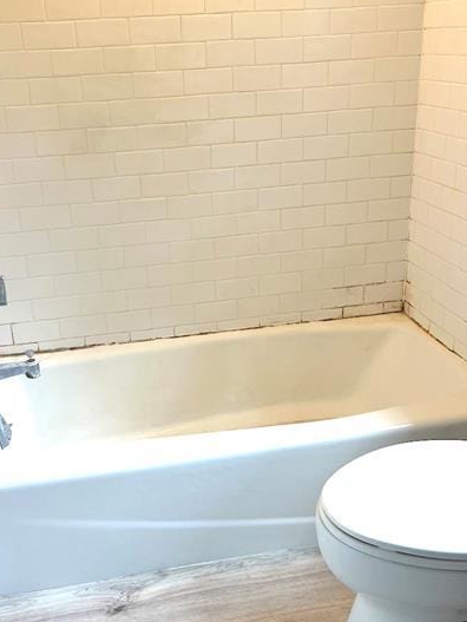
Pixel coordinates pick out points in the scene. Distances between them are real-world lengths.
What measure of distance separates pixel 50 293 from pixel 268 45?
1.11 meters

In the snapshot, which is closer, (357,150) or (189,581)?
(189,581)

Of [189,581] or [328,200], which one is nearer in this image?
[189,581]

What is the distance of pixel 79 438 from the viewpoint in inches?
94.3

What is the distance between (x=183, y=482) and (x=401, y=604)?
25.6 inches

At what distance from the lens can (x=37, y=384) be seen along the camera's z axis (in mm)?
2299

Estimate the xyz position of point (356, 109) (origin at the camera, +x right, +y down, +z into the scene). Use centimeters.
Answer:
(42, -69, 232)

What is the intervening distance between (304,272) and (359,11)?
904mm

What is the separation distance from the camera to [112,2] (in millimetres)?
2032

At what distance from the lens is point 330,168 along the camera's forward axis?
2.38 metres

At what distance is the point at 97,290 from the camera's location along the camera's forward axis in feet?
7.70

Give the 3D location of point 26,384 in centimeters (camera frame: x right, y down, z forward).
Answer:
(-70, 25, 228)

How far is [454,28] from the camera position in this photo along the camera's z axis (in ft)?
6.86

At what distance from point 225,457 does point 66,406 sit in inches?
29.7

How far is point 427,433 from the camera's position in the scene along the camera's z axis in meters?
1.93

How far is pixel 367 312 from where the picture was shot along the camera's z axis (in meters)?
2.61

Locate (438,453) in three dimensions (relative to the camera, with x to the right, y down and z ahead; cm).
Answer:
(47, 33, 161)

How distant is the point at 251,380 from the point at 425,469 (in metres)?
1.05

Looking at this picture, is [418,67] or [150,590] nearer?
[150,590]

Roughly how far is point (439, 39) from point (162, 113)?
0.93 meters

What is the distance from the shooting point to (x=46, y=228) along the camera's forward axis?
7.33 feet
